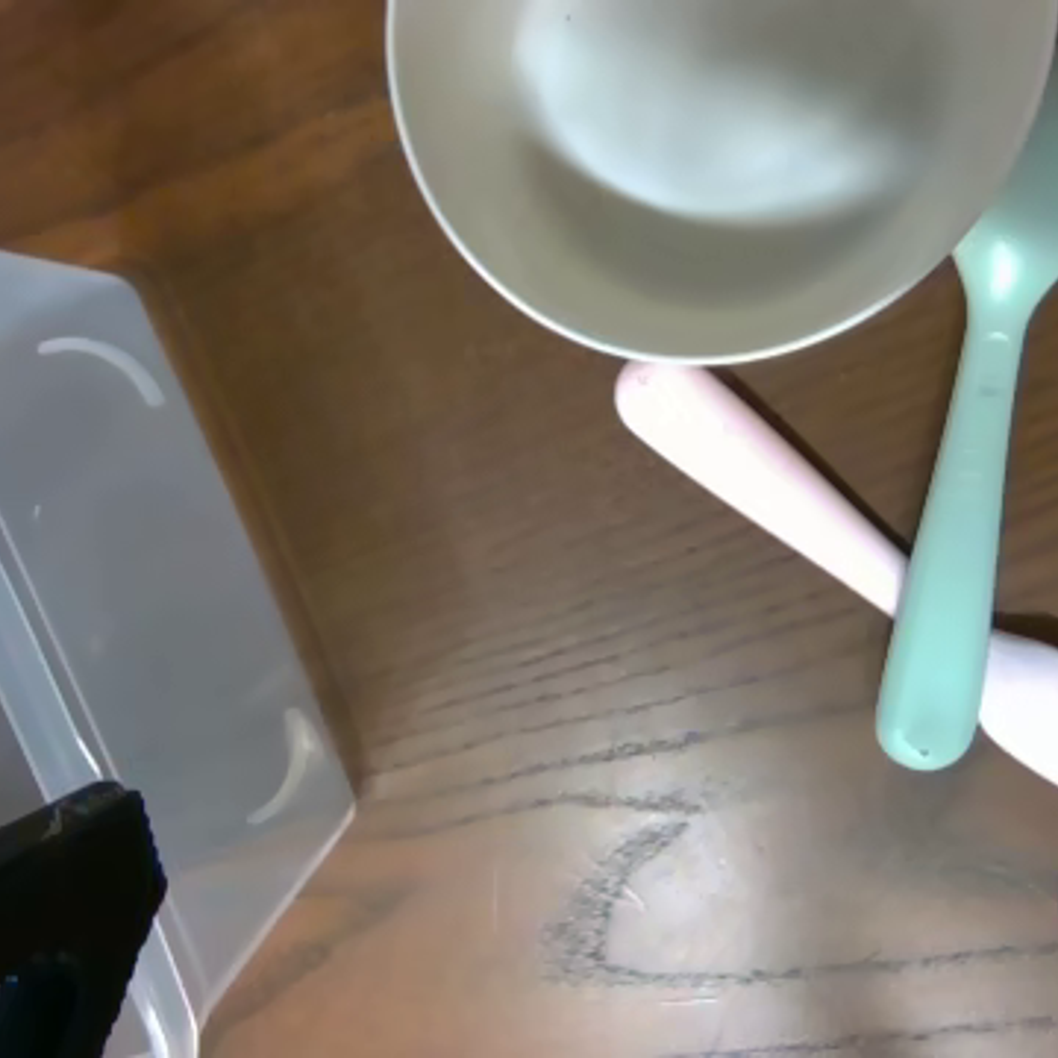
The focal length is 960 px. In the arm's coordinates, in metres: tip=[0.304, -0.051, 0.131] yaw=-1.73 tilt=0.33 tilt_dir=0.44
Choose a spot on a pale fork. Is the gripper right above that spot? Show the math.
Pale fork: pixel (759, 483)
Where the gripper would land: (709, 577)
Error right in the picture ≈ 0.011 m
Error up in the picture ≈ 0.024 m
Picture right, in the arm's axes = (cos(yaw), sin(yaw)) = (cos(-1.73), sin(-1.73)) = (-0.159, -0.987)
Picture up, in the arm's axes = (-sin(yaw), cos(yaw)) = (0.987, -0.159)
Move = error right × picture right + error up × picture up = 0.011 × (-0.159, -0.987) + 0.024 × (0.987, -0.159) = (0.022, -0.015) m
New position = tip + move = (0.304, -0.051) + (0.022, -0.015) = (0.326, -0.066) m
Distance to move = √(0.022² + (-0.015)²) = 0.027 m
Lined up (within 0.02 m)? 0.027 ≥ 0.02, so no
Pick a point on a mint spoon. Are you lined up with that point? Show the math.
Mint spoon: pixel (980, 442)
Where the gripper would land: (709, 577)
Error right in the picture ≈ 0.059 m
Error up in the picture ≈ 0.035 m
Picture right, in the arm's axes = (cos(yaw), sin(yaw)) = (cos(-1.73), sin(-1.73)) = (-0.159, -0.987)
Picture up, in the arm's axes = (-sin(yaw), cos(yaw)) = (0.987, -0.159)
Move = error right × picture right + error up × picture up = 0.059 × (-0.159, -0.987) + 0.035 × (0.987, -0.159) = (0.025, -0.064) m
New position = tip + move = (0.304, -0.051) + (0.025, -0.064) = (0.329, -0.115) m
Distance to move = √(0.025² + (-0.064)²) = 0.069 m
Lined up (within 0.02 m)? 0.069 ≥ 0.02, so no
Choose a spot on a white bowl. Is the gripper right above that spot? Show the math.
White bowl: pixel (727, 148)
Where the gripper would land: (709, 577)
Error right in the picture ≈ 0.001 m
Error up in the picture ≈ 0.099 m
Picture right, in the arm's axes = (cos(yaw), sin(yaw)) = (cos(-1.73), sin(-1.73)) = (-0.159, -0.987)
Picture up, in the arm's axes = (-sin(yaw), cos(yaw)) = (0.987, -0.159)
Move = error right × picture right + error up × picture up = 0.001 × (-0.159, -0.987) + 0.099 × (0.987, -0.159) = (0.098, -0.017) m
New position = tip + move = (0.304, -0.051) + (0.098, -0.017) = (0.402, -0.068) m
Distance to move = √(0.098² + (-0.017)²) = 0.099 m
Lined up (within 0.02 m)? 0.099 ≥ 0.02, so no
